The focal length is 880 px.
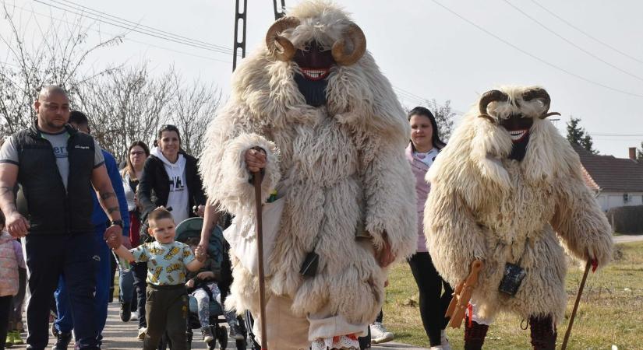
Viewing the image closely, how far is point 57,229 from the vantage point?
630 centimetres

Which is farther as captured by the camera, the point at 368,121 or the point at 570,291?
the point at 570,291

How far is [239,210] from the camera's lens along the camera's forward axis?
5.16m

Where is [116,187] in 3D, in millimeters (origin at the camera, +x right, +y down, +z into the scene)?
(-1815, 114, 7789)

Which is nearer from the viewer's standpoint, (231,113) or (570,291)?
(231,113)

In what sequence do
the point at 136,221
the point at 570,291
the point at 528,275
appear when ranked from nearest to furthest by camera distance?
the point at 528,275 → the point at 136,221 → the point at 570,291

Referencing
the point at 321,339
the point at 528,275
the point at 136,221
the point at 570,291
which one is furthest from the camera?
the point at 570,291

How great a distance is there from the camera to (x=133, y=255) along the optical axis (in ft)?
23.1

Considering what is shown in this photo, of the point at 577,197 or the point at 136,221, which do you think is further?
the point at 136,221

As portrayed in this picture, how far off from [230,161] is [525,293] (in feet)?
7.82

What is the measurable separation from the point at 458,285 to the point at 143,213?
3.61 metres

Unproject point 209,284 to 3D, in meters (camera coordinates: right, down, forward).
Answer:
(-1.03, 1.01, 8.09)

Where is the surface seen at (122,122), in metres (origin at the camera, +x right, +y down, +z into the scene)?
(-5.99, -1.59, 26.52)

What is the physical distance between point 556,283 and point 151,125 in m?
22.8

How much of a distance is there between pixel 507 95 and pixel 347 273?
213cm

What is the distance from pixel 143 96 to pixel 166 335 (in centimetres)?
2110

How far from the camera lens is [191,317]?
792 cm

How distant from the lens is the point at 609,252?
631 centimetres

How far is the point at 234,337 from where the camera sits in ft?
25.9

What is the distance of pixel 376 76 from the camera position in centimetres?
550

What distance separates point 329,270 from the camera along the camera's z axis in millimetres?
5129

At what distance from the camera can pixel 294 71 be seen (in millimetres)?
5344

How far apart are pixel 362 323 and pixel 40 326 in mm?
2590
